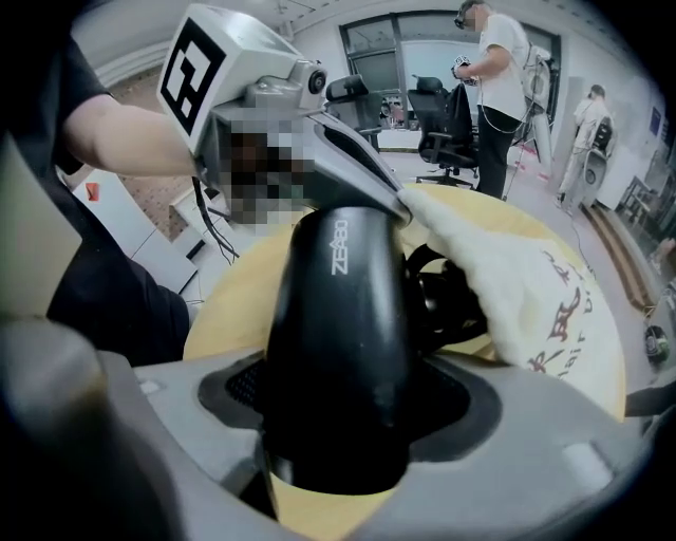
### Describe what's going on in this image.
A wrist or gripper camera looks past a black ZEABO-branded cylinder at a round yellow table with a printed cream cloth bag, while another hand-held gripper works nearby and people stand in the room behind.

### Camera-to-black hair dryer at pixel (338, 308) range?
0.09 m or so.

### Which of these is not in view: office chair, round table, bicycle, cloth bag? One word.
bicycle

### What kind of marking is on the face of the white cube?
black and white square fiducial marker

